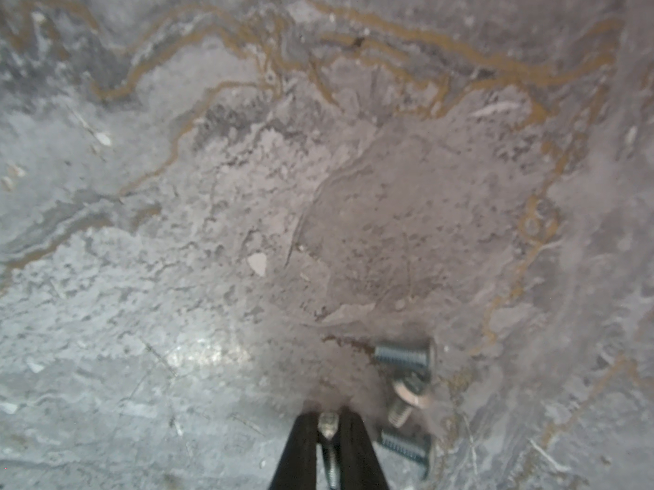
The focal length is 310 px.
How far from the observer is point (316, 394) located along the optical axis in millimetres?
95

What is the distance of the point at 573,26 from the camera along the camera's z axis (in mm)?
68

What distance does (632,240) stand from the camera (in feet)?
0.26

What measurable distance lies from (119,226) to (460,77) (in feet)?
0.30

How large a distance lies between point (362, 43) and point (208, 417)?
107mm

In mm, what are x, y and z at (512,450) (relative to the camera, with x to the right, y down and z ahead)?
(58, 60, 97)

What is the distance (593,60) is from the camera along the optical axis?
70 mm

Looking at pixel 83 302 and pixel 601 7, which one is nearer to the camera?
pixel 601 7

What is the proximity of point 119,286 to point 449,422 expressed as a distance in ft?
0.34

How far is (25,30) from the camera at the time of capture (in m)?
0.07

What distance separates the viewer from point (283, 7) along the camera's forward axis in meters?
0.07

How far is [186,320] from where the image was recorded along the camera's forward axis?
0.295ft

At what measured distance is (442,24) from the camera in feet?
0.23

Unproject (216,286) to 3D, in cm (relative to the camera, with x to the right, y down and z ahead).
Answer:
(-3.1, 1.1, 8.7)

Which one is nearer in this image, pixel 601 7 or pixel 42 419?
pixel 601 7

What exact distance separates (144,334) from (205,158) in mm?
52

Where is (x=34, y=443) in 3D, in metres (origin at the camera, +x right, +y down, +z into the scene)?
(-0.097, 0.062, 0.104)

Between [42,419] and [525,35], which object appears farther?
[42,419]

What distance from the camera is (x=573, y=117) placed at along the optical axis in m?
0.07

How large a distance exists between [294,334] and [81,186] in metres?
0.07
